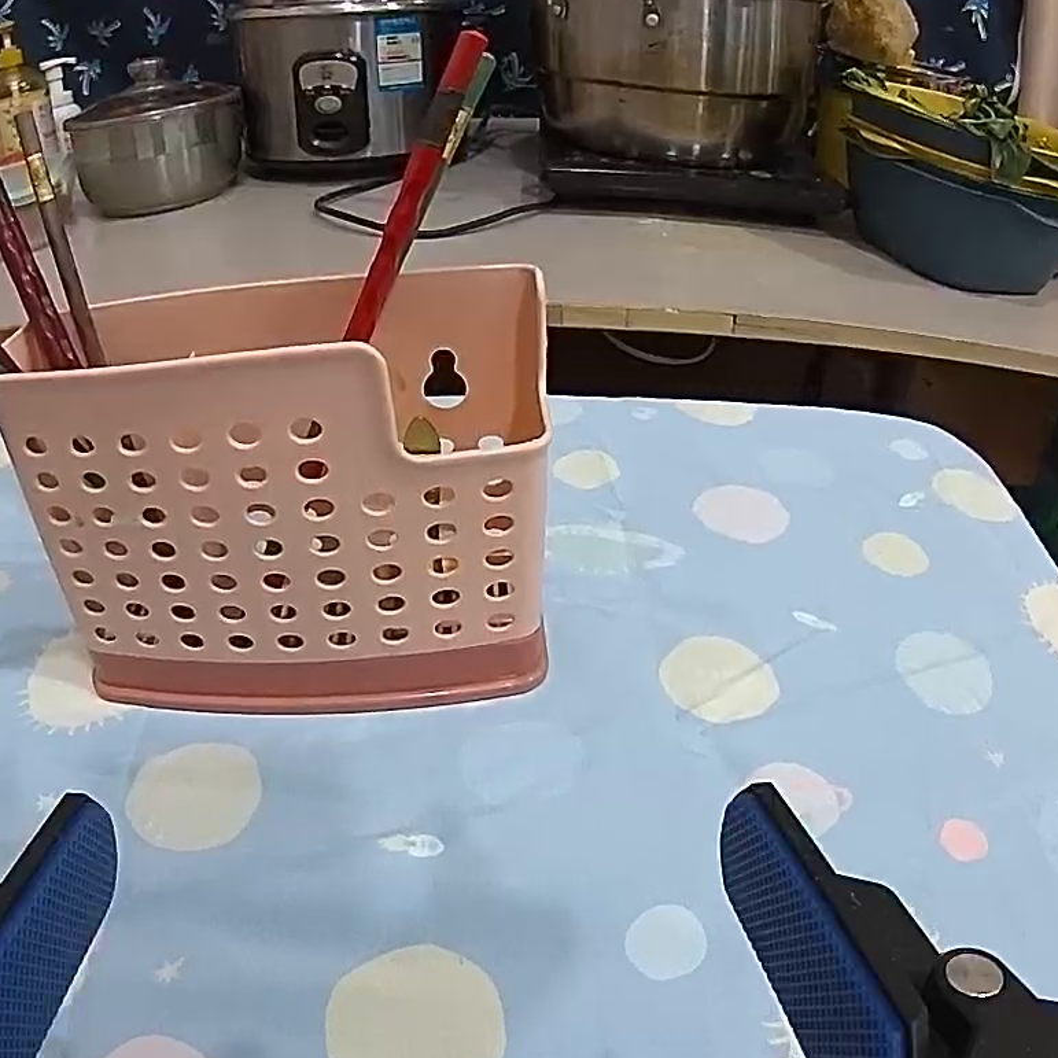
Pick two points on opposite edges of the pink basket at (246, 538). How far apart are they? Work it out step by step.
True size ~ 16.0 cm
Opposite edges: (258, 284), (292, 711)
Apparent size = sqrt((292 - 258)**2 + (711 - 284)**2) = 428 px
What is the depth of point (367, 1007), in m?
0.230
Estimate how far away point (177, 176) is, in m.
0.753
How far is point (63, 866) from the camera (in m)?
0.097
